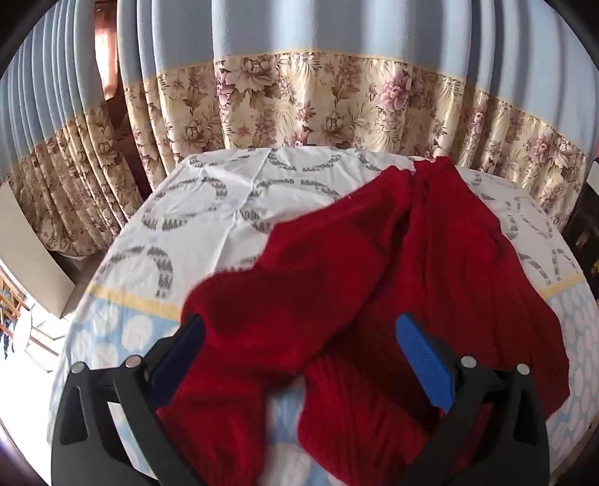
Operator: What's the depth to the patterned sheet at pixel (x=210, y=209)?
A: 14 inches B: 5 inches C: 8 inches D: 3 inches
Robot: A
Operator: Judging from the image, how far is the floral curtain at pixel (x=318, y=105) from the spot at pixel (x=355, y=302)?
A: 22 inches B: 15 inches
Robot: A
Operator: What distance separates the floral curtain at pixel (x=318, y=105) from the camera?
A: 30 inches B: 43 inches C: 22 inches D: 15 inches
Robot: C
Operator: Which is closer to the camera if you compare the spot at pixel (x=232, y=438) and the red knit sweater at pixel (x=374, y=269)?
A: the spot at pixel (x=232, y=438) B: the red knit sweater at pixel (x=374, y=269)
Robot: A
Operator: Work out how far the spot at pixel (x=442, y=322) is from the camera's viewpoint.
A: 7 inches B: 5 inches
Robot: A
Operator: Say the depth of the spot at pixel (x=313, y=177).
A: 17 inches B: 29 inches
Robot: A
